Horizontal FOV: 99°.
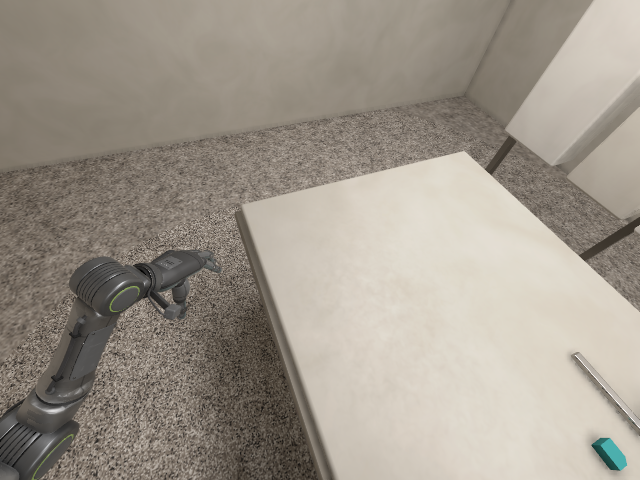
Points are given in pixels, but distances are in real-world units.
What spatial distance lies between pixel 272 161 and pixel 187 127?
0.805m

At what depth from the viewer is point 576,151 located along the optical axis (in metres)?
1.390

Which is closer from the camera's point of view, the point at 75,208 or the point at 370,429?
the point at 370,429

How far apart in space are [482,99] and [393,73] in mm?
1247

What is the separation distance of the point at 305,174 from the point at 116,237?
4.855 feet

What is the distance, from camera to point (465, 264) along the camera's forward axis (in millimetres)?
1036

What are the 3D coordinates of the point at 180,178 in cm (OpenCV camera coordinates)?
(-114.7, -50.5, 226.3)

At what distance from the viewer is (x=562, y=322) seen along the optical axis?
0.929m

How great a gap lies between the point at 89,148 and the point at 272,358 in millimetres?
2279

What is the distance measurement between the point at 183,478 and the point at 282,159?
7.255 ft

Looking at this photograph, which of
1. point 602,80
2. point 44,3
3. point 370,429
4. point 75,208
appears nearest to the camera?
point 370,429

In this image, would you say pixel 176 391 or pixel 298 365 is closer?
pixel 298 365

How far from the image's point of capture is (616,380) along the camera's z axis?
83.2 centimetres

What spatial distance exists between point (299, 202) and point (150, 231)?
53.68 inches

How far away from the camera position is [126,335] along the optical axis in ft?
5.026

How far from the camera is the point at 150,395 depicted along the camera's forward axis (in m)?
1.378

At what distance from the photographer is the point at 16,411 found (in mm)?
467

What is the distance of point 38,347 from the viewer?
146.4 cm

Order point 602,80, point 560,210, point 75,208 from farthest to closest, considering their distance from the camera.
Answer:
point 560,210 → point 75,208 → point 602,80

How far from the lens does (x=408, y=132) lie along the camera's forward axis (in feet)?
9.529

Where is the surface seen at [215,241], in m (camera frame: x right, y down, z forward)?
(-0.734, 0.011, 1.934)

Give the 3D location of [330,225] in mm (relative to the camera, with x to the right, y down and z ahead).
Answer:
(42, -58, 1096)
